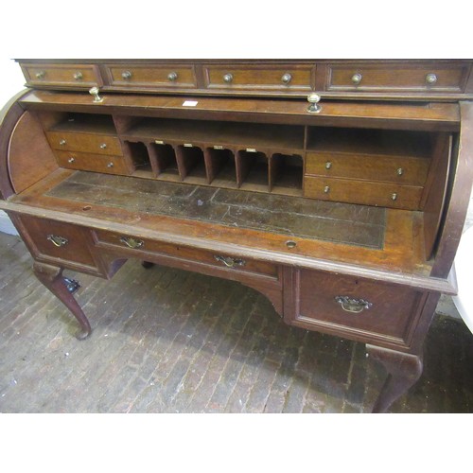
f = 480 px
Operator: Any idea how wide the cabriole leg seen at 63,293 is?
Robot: 0.10 m
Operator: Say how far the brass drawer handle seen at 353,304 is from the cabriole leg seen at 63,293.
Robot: 1.17 m
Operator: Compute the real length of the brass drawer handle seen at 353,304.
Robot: 0.10 m
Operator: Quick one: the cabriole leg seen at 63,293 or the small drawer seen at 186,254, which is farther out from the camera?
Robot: the cabriole leg
